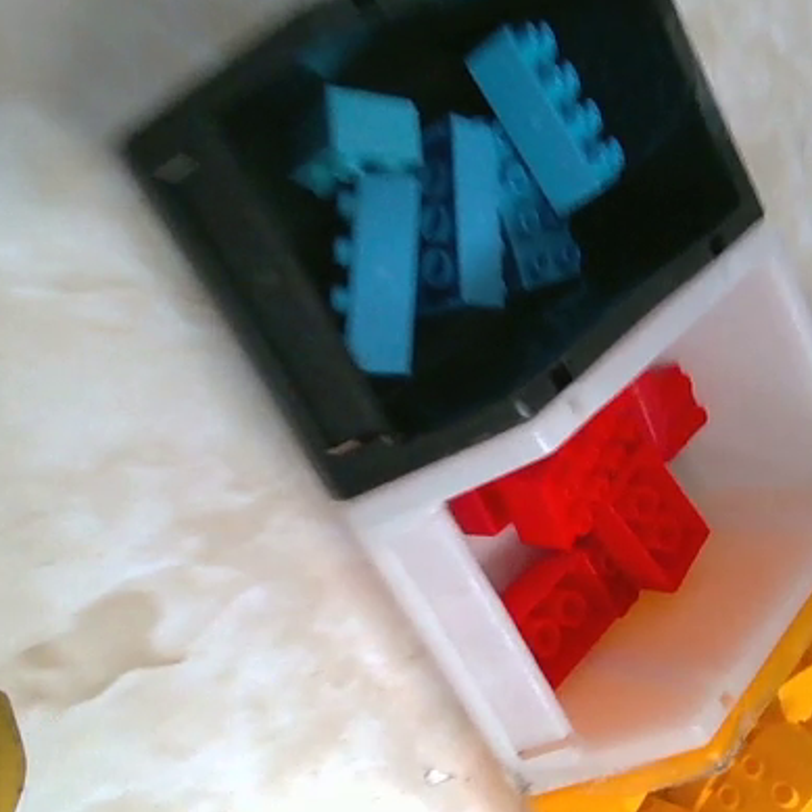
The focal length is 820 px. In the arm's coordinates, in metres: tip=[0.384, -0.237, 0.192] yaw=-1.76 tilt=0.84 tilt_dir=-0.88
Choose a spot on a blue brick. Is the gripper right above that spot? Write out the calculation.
Blue brick: pixel (362, 130)
Where the gripper would land: (84, 633)
Offset right in the picture ≈ 0.063 m
Offset up in the picture ≈ 0.155 m
Picture right, in the arm's axes = (cos(yaw), sin(yaw)) = (cos(-1.76), sin(-1.76)) = (-0.188, -0.982)
Picture up, in the arm's axes = (-sin(yaw), cos(yaw)) = (0.982, -0.188)
Move = offset right × picture right + offset up × picture up = 0.063 × (-0.188, -0.982) + 0.155 × (0.982, -0.188) = (0.140, -0.091) m
New position = tip + move = (0.384, -0.237) + (0.140, -0.091) = (0.524, -0.328) m
Distance to move = √(0.140² + (-0.091)²) = 0.167 m
Lined up (within 0.02 m)? 0.167 ≥ 0.02, so no
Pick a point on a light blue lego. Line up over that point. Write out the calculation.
Light blue lego: pixel (533, 92)
Where the gripper would land: (84, 633)
Offset right in the picture ≈ 0.125 m
Offset up in the picture ≈ 0.184 m
Picture right, in the arm's axes = (cos(yaw), sin(yaw)) = (cos(-1.76), sin(-1.76)) = (-0.188, -0.982)
Picture up, in the arm's axes = (-sin(yaw), cos(yaw)) = (0.982, -0.188)
Move = offset right × picture right + offset up × picture up = 0.125 × (-0.188, -0.982) + 0.184 × (0.982, -0.188) = (0.157, -0.157) m
New position = tip + move = (0.384, -0.237) + (0.157, -0.157) = (0.541, -0.394) m
Distance to move = √(0.157² + (-0.157)²) = 0.222 m
Lined up before the move (within 0.02 m)? 0.222 ≥ 0.02, so no
